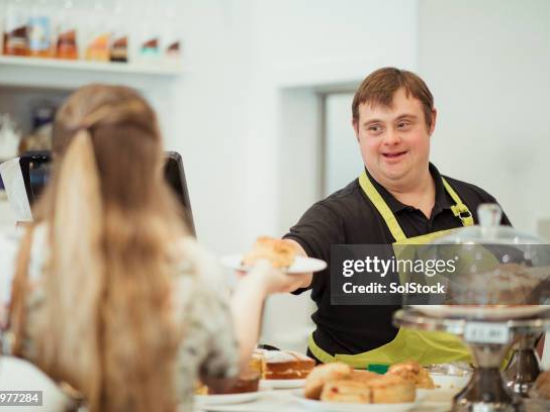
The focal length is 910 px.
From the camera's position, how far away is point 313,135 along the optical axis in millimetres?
5500

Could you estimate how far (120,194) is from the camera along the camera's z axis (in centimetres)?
145

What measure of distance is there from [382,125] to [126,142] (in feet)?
4.79

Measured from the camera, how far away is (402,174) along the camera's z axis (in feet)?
9.29

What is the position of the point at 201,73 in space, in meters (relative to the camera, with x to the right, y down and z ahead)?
(-0.45, -0.81, 5.54)

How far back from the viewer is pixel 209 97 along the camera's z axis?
18.3 feet

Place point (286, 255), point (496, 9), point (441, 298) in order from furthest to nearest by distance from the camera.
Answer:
point (496, 9), point (441, 298), point (286, 255)

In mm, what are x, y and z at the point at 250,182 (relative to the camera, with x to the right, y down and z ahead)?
(-154, -148, 5637)

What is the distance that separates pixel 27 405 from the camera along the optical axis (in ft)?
5.09

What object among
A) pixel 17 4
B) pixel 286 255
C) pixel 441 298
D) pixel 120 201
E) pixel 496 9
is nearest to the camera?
pixel 120 201

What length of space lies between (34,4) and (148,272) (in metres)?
3.86

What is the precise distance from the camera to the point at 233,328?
157 centimetres

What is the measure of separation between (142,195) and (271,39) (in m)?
4.07

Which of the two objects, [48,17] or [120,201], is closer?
[120,201]

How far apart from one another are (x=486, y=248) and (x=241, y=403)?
2.12ft

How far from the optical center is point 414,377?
2.12 metres

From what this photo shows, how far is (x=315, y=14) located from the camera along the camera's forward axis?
16.7 ft

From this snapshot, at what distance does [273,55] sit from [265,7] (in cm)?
30

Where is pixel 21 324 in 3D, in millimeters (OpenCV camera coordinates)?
(-405, 190, 1451)

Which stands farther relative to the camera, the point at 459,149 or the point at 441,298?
the point at 459,149

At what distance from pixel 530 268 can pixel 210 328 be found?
919 mm

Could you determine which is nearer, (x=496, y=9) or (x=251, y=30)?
(x=496, y=9)

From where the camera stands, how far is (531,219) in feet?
13.0
